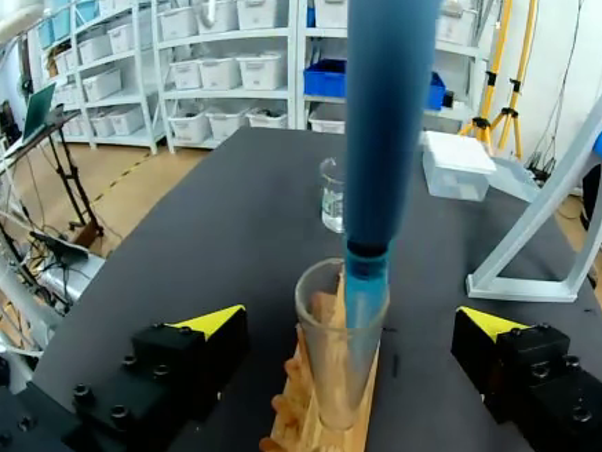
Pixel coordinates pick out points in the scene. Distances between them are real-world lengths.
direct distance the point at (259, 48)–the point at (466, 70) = 1.62 meters.
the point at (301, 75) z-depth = 1.63 meters.
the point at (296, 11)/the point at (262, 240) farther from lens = The point at (296, 11).
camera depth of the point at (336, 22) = 1.40 meters.
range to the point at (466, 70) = 1.68 meters.
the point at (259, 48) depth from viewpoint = 2.00 meters.
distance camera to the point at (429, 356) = 0.24 meters.
